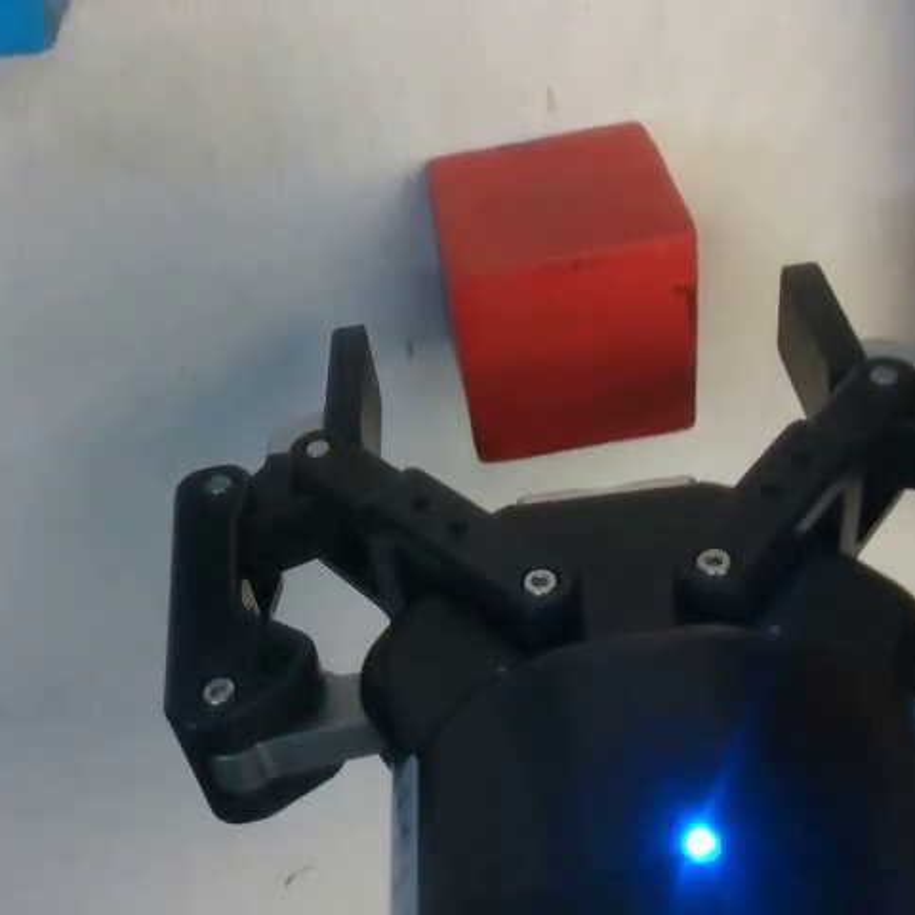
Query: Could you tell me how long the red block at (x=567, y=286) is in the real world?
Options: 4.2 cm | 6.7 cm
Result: 6.7 cm
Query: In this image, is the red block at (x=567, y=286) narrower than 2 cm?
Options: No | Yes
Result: No
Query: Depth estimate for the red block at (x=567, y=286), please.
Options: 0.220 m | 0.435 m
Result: 0.220 m
